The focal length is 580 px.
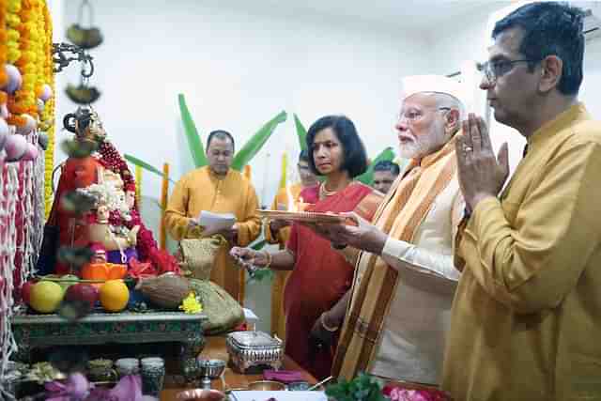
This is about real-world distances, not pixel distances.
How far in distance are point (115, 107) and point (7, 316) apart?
14.0ft

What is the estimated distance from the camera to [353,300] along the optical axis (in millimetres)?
2117

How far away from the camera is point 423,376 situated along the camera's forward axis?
1.91 metres

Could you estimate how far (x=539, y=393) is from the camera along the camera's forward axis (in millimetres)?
1221

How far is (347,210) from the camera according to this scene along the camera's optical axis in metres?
2.63

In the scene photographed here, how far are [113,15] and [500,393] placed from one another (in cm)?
501

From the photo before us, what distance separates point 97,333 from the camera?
1481 mm

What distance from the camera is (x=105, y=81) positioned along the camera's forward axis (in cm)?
522

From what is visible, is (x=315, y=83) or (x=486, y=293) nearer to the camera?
(x=486, y=293)

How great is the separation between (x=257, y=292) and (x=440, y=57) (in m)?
3.33

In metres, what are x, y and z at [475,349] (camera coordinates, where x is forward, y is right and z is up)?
(1.30, 0.40, -0.34)

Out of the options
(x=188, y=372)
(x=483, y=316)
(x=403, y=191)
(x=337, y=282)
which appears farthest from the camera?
(x=337, y=282)

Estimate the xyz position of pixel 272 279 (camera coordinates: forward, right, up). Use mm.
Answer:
(5535, -266, -758)

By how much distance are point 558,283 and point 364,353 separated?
0.98 meters

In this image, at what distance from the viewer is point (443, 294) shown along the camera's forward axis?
6.25 feet

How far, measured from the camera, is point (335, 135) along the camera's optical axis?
279 centimetres

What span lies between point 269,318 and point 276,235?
97.2 inches

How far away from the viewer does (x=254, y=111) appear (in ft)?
19.0

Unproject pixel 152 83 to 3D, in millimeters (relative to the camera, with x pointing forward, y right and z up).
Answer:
(5387, -1382, 1097)

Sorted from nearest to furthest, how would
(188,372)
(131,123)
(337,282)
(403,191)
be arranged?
(188,372) → (403,191) → (337,282) → (131,123)

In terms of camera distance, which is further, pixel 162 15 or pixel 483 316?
pixel 162 15

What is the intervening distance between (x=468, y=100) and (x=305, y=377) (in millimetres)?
1205

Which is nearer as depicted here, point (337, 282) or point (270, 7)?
point (337, 282)
